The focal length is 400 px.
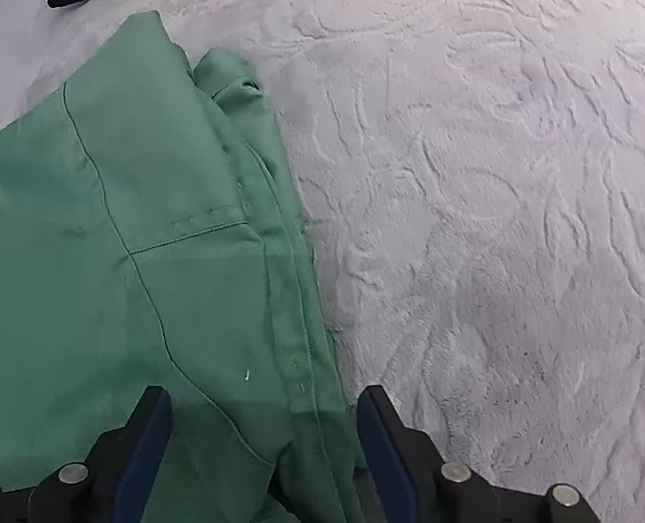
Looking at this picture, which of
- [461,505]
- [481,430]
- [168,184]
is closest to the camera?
[461,505]

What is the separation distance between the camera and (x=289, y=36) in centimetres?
19.2

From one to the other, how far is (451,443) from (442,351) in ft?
0.106

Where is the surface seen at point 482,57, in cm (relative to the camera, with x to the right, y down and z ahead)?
(7.1, -8.9, 14.9)

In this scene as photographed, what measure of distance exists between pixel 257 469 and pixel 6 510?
3.51 inches

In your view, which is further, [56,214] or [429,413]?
[56,214]

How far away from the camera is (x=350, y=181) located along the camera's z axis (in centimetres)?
16.1

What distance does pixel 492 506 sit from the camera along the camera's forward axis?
0.063 meters

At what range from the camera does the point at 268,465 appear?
127 millimetres

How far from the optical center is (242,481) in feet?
0.414

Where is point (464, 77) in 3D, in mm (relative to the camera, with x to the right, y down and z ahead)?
(61, -78, 150)

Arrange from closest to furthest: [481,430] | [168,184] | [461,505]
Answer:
[461,505] → [481,430] → [168,184]

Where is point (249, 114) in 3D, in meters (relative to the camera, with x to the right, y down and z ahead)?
(-0.032, -0.070, 0.181)

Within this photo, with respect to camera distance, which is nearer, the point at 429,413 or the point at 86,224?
the point at 429,413

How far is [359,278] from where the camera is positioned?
5.93 inches

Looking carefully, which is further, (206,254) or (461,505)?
(206,254)

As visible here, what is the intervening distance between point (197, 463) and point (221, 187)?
109 millimetres

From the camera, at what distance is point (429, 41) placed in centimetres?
16.1

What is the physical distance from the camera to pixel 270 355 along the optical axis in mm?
141

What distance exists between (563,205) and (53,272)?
233 mm

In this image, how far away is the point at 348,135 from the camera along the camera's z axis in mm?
166

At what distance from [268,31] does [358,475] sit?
0.726ft

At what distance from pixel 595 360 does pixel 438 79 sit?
124 mm
